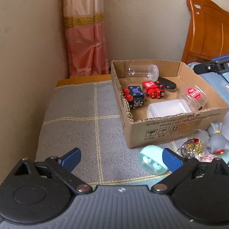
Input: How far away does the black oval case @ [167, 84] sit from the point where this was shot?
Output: Somewhere near 0.363 m.
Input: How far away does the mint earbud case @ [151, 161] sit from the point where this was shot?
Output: Somewhere near 0.206 m.
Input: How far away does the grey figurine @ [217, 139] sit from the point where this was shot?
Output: Somewhere near 0.209 m.
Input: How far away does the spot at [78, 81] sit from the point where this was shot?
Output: Somewhere near 0.412 m.
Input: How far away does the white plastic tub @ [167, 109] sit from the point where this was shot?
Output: Somewhere near 0.242 m.
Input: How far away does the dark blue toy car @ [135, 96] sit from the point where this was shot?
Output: Somewhere near 0.284 m.
